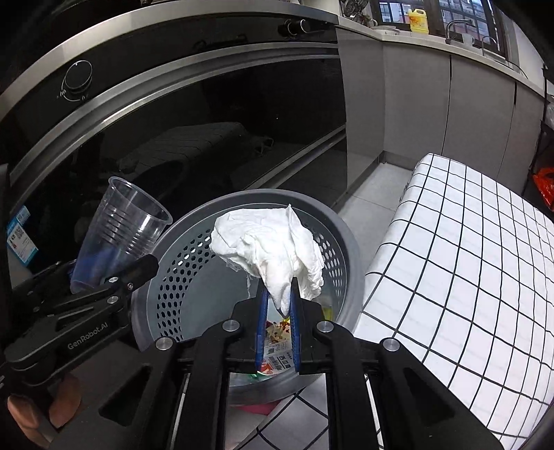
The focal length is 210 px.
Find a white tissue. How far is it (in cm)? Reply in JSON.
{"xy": [270, 244], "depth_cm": 13.8}
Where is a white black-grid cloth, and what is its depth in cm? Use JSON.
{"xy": [453, 296], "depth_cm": 15.9}
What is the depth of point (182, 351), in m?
0.067
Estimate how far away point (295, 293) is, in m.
0.107
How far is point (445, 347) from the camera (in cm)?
12.9
